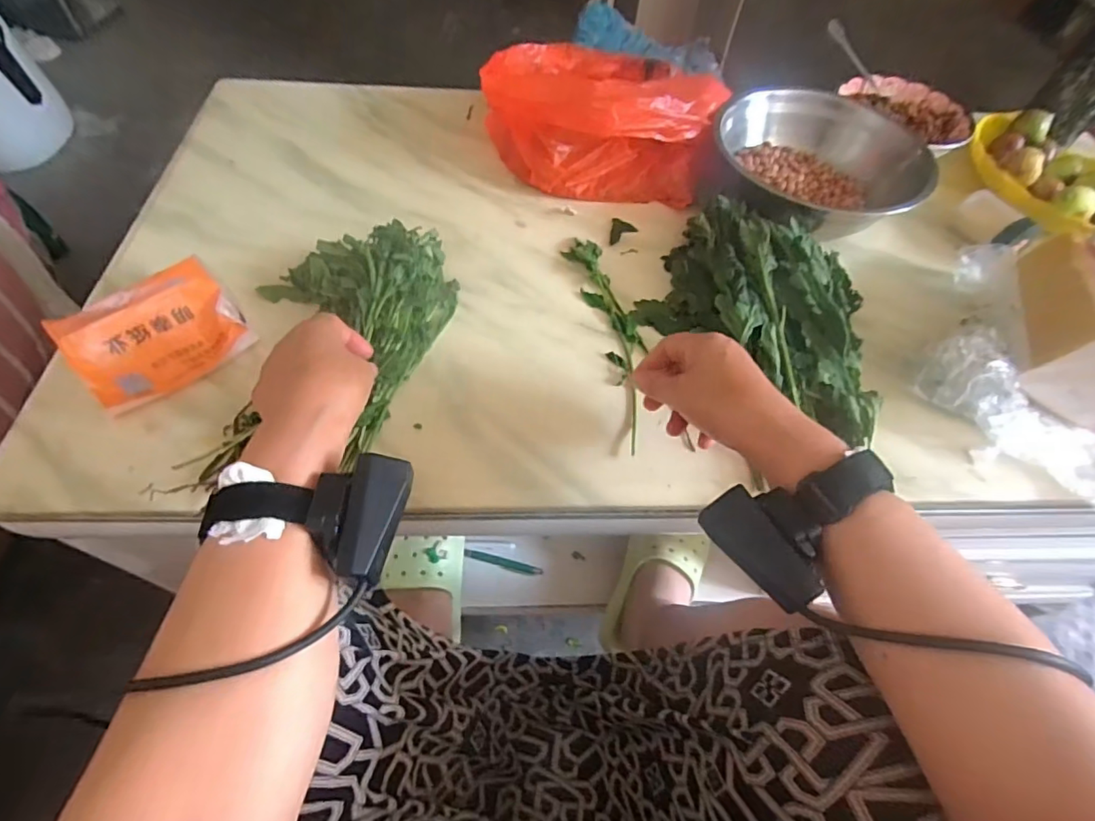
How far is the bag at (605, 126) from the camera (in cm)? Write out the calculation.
Opposite edges: (479, 77), (712, 122)
Actual span ≈ 28.6 cm
Span in the image = √((712 − 479)² + (122 − 77)²) = 237 px
Focal length ≈ 520 px
Distance from the camera = focal length × actual span / span in the image = 520 × 28.6 / 237 = 62.8 cm
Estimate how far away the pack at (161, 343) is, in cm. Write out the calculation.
Opposite edges: (73, 372), (231, 303)
Actual span ≈ 14.4 cm
Span in the image = √((231 − 73)² + (372 − 303)²) = 172 px
Distance from the camera = focal length × actual span / span in the image = 520 × 14.4 / 172 = 43.5 cm
